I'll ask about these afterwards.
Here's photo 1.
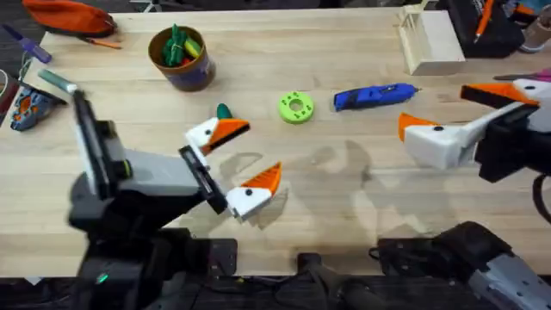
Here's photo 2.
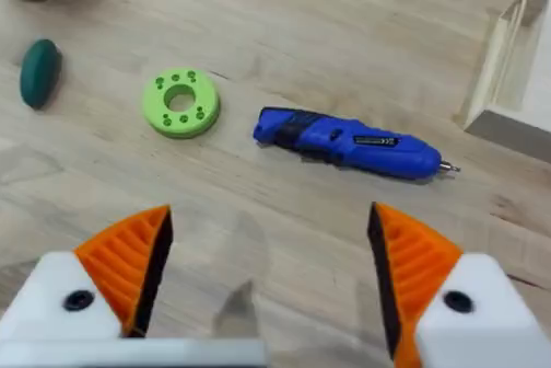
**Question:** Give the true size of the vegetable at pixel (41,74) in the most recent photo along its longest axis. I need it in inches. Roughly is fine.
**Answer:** Around 3 in

